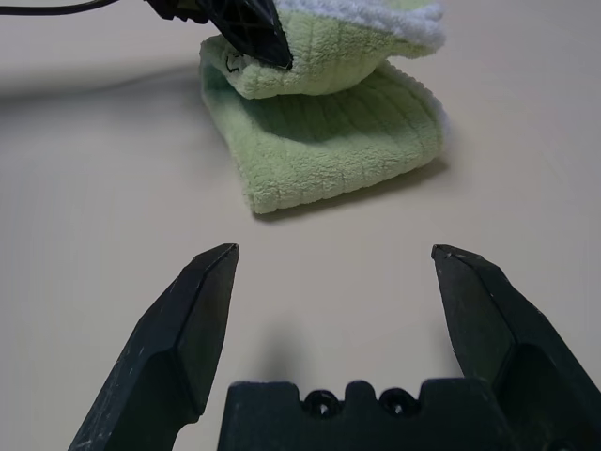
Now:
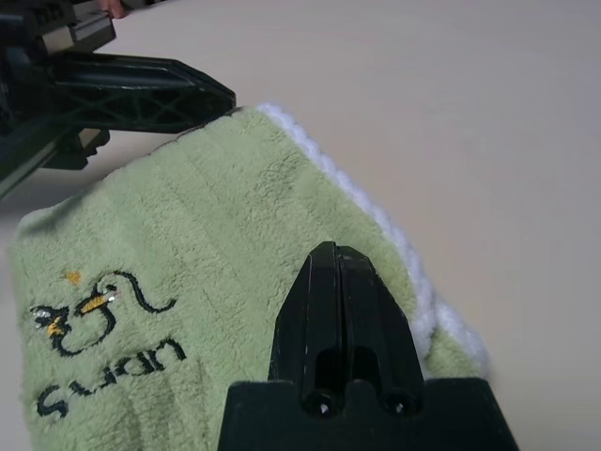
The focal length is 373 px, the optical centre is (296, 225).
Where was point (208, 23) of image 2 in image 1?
out of view
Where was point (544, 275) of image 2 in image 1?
[479, 136]
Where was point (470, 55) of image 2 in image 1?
[506, 23]
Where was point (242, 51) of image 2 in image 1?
out of view
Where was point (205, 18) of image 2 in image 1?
out of view
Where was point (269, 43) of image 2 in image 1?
out of view
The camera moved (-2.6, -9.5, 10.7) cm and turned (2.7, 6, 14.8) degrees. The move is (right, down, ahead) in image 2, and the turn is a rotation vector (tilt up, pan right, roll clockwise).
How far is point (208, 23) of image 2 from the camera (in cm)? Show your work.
Same point in image 1: out of view, so can't triangulate
Estimated depth ≈ 41.5 cm
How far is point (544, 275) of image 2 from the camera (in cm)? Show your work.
Same point in image 1: (479, 136)
Lens distortion: small
Corrected for the turn = (479, 136) rotated by (-2.7, -6, -14.8) degrees = (407, 121)
Disparity in y = 121 − 275 = -154 px
Pixels from centre = 121 − 225 = -104 px
Depth = (focal length × move down − pixels from centre × move ahead) / disparity = (373 × (-9.5) − (-104) × 10.7) / (-154) = (-3543.5 − (-1112.8)) / (-154) = -2430.7 / (-154) = 15.8 cm
